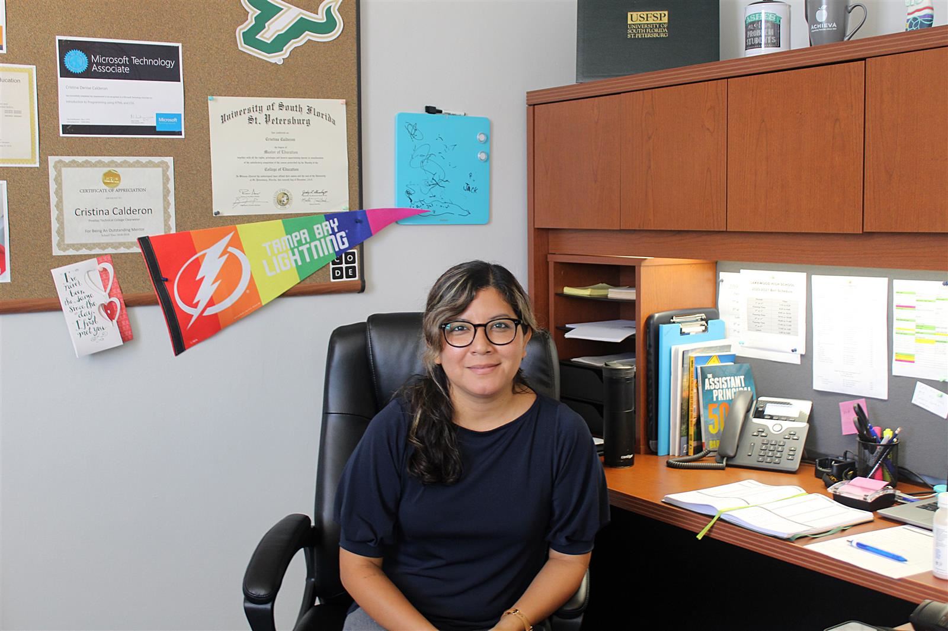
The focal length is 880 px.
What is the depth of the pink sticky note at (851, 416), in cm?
221.9
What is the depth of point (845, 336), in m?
2.217
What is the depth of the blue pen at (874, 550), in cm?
166.1
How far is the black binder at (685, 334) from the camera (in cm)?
235.9
